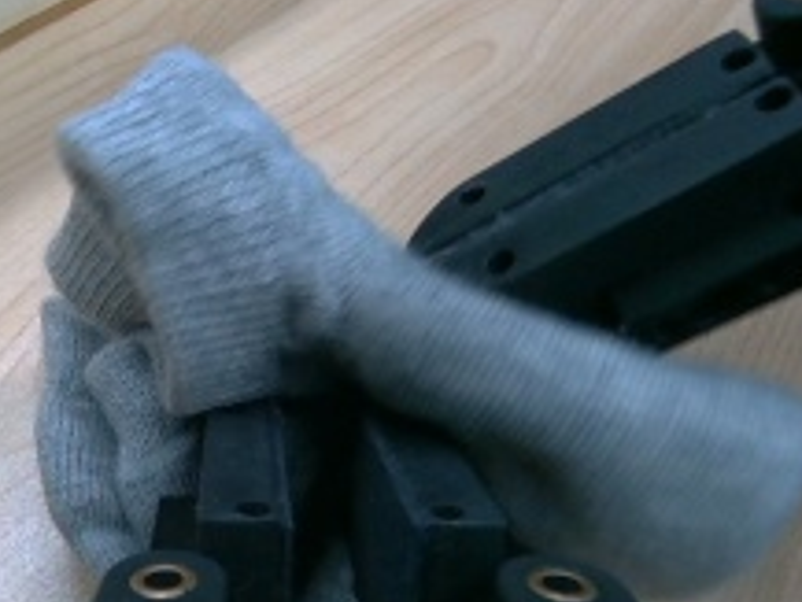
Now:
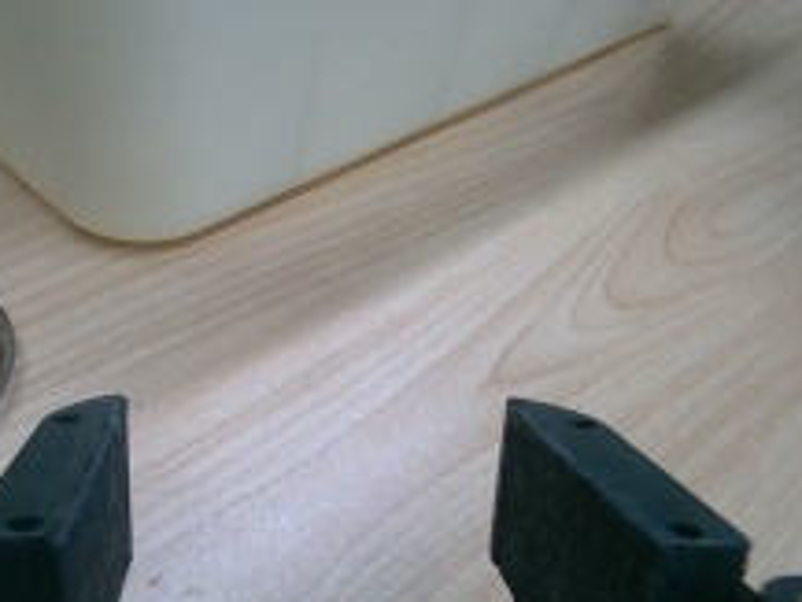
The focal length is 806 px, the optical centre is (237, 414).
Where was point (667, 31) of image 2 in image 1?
out of view
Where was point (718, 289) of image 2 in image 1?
hidden
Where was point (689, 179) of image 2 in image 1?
hidden
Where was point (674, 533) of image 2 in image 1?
on the gripper
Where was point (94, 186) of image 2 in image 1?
out of view
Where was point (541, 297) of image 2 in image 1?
out of view
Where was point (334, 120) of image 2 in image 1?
out of view
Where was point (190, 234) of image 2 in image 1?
out of view
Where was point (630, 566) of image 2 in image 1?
on the gripper
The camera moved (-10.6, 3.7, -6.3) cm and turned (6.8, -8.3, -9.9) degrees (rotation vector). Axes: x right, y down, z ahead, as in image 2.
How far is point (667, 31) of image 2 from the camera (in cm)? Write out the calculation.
Same point in image 1: out of view, so can't triangulate
Depth by eye ≈ 31.4 cm
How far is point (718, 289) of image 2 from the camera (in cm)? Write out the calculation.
Same point in image 1: hidden, so can't triangulate
Depth by eye ≈ 20.4 cm
